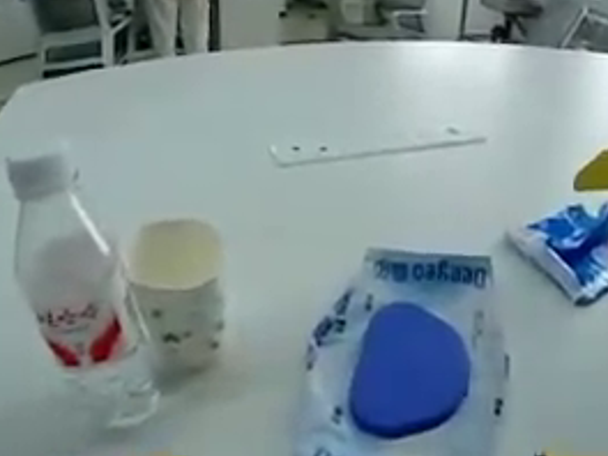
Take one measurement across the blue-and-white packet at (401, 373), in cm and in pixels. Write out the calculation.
Real span ≈ 12.9 cm
Edge pixels: (308, 356), (505, 392)
Apparent span = √((505 - 308)² + (392 - 356)²) = 200 px
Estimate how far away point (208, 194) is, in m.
0.480
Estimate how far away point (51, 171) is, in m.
0.170
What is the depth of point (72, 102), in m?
0.710
